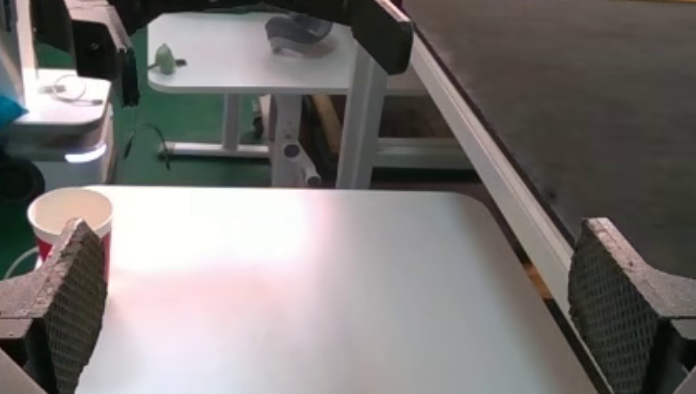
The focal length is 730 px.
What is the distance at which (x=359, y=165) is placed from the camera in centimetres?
122.9

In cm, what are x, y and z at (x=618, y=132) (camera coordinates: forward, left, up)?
(69.7, -25.0, 6.0)

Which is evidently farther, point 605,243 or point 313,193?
point 313,193

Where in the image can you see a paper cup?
(70, 221)

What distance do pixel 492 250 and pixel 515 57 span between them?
222 millimetres

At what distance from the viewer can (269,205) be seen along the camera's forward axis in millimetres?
869

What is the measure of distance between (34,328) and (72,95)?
2.31m

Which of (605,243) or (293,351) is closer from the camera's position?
(605,243)

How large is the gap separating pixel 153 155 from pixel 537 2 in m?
1.75

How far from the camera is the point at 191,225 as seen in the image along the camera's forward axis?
82.8 centimetres

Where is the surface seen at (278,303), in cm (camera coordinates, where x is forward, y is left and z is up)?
(72.7, 7.2, -10.7)

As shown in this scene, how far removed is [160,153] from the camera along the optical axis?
249.6 cm

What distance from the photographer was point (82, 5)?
251mm

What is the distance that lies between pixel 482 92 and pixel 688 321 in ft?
2.18

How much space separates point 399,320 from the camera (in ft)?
2.37

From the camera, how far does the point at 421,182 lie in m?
1.30

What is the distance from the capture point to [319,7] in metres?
0.32

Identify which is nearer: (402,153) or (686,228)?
(686,228)
